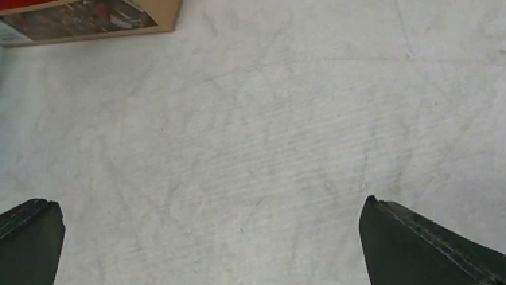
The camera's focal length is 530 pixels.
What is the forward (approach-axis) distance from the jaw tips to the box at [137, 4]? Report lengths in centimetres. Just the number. 23.6
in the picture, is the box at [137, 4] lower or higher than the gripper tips higher
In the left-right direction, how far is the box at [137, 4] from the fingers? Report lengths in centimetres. left: 5.0
